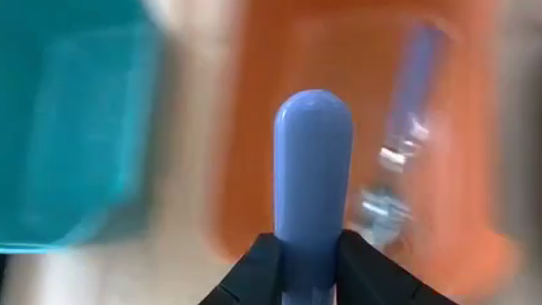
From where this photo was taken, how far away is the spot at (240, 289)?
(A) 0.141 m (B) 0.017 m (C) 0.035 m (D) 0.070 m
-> D
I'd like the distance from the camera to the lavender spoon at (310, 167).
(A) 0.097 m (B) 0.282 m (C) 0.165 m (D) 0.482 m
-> A
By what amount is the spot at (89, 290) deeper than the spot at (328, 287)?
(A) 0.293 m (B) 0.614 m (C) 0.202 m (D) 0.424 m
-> C
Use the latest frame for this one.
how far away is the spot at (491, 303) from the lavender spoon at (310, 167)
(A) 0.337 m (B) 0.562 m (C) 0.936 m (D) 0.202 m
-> D
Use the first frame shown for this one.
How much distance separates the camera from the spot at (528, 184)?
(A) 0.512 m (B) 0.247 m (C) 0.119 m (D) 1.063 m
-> B
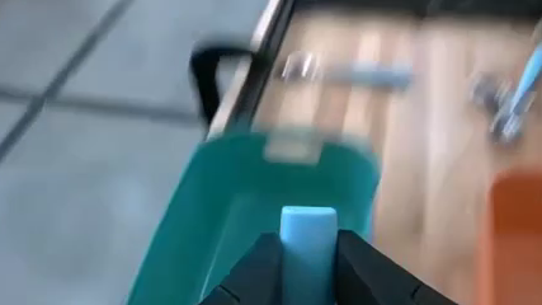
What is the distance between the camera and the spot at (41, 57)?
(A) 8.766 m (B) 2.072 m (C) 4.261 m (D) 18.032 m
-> B
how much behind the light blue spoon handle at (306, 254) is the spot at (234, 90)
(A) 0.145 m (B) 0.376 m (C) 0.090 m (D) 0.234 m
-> B
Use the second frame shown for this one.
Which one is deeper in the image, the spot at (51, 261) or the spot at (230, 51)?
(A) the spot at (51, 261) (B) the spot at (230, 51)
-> A
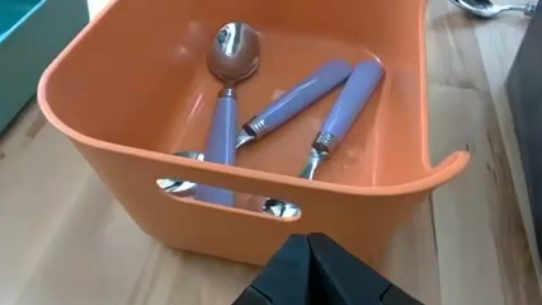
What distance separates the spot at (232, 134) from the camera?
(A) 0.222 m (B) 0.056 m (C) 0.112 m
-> A
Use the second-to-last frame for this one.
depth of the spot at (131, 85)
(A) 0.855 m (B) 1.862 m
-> B
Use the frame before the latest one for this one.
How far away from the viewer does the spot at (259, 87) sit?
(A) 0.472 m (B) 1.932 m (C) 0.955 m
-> A
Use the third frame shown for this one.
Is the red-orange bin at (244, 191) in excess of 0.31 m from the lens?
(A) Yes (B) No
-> B
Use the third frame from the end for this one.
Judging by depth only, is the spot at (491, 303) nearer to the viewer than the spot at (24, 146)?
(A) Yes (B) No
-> A
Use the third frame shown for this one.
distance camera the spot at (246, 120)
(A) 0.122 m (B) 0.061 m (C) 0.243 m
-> C
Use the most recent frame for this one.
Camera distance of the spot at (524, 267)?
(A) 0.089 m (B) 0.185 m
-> B
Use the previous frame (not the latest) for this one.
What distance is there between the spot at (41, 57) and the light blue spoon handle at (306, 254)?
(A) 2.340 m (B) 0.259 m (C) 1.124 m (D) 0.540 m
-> A
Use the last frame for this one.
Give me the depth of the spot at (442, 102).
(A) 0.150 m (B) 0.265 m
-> B
